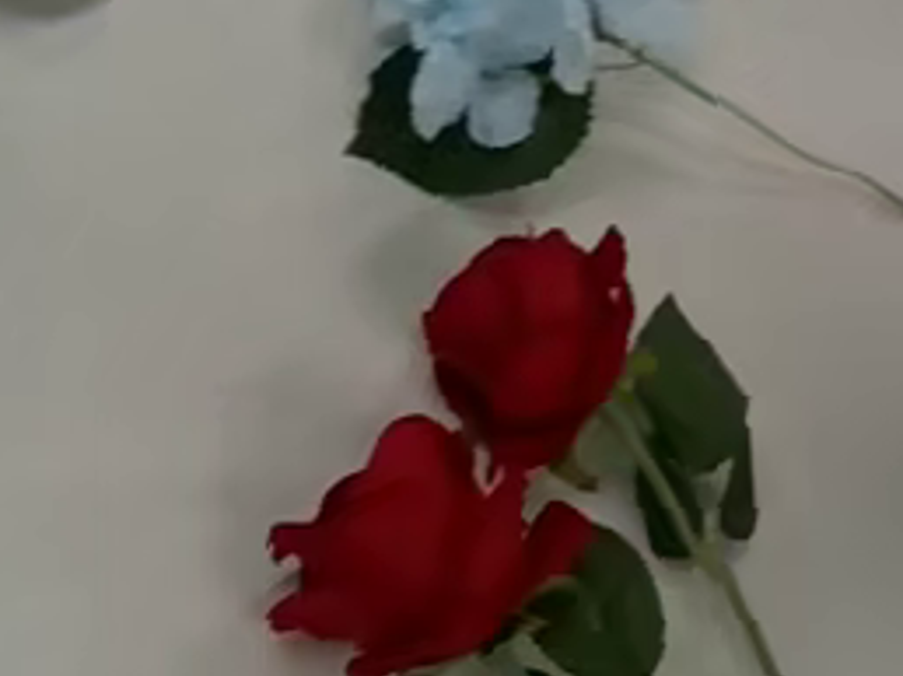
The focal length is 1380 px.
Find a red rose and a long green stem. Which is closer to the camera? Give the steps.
Red rose: at (411, 555), depth ≈ 37.7 cm
Long green stem: at (614, 415), depth ≈ 49.0 cm
Comparison: 37.7 < 49.0
Closer to the camera: red rose
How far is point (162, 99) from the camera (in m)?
0.497
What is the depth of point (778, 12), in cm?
71.0
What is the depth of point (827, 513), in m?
0.552
